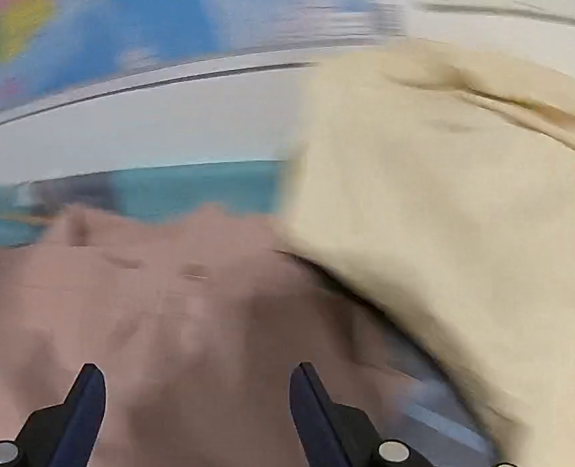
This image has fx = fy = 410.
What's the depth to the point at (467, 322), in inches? Approximately 8.4 in
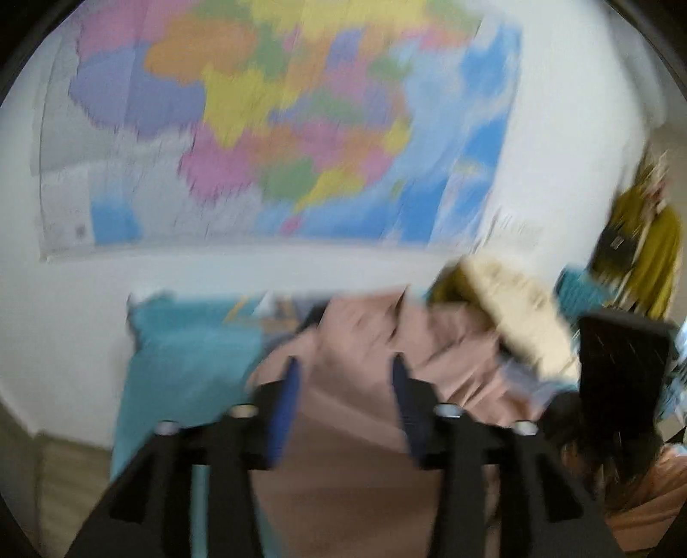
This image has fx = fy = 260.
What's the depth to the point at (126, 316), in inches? Approximately 14.9 in
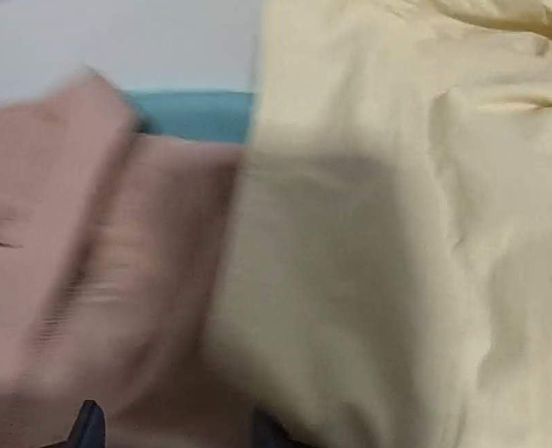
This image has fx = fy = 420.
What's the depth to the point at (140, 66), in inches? Approximately 11.9 in
